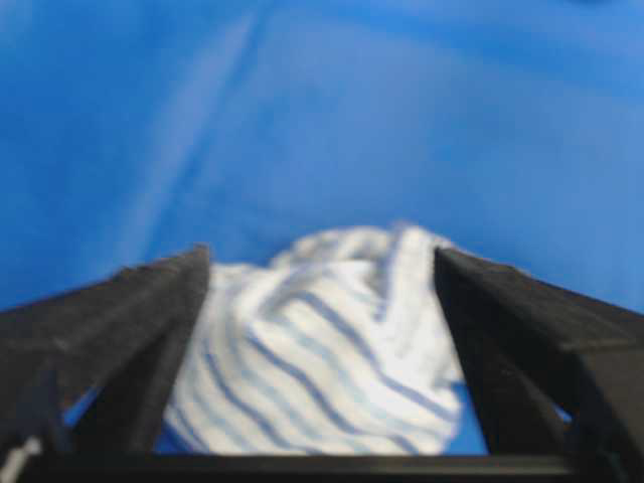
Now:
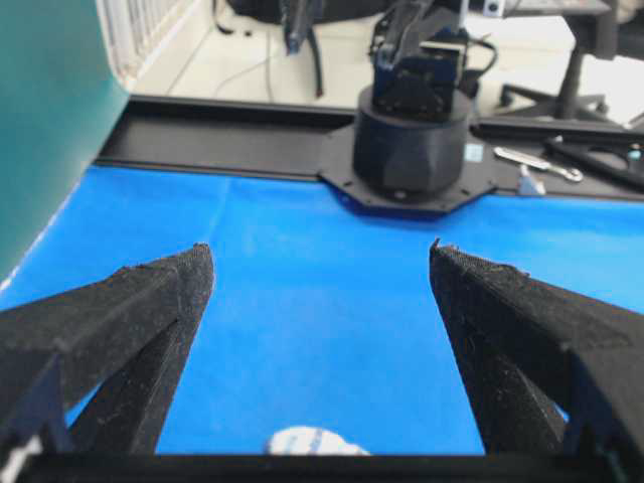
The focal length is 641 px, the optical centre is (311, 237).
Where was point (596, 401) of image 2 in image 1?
on the gripper
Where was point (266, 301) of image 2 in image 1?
[358, 56]
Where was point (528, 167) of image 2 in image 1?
out of view
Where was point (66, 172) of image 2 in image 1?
out of view
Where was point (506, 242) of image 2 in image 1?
out of view
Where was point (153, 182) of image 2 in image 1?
out of view
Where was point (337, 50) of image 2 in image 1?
out of view
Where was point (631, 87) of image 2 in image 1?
out of view
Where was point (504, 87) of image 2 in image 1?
out of view
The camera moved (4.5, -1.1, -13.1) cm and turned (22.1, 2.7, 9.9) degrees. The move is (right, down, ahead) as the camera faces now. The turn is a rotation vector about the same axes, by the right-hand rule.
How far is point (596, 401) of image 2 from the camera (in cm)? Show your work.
In image 1: it moves with the camera, so can't triangulate
Estimated depth ≈ 8.8 cm
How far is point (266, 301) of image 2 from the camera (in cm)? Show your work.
In image 1: (358, 56)
Lens distortion: small
With the camera's turn undone = (358, 56) rotated by (-22.1, -2.7, -9.9) degrees = (317, 304)
Parallax in x = 317 − 266 = 51 px
Pixels from centre = 317 − 311 = 6 px
Depth = (focal length × move right − pixels from centre × move ahead) / parallax = (641 × 4.5 − 6 × (-13.1)) / 51 = (2884.5 − (-78.6)) / 51 = 2963.1 / 51 = 58.1 cm
